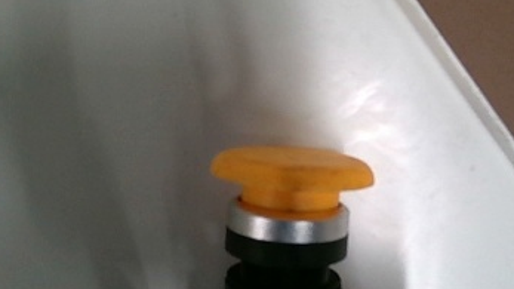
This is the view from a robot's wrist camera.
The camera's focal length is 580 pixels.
From the viewpoint of this photo, the orange-yellow button @ x=288, y=180 is 13.3 cm away.
The longest measurement of the orange-yellow button @ x=288, y=180 is around 3.5 cm.
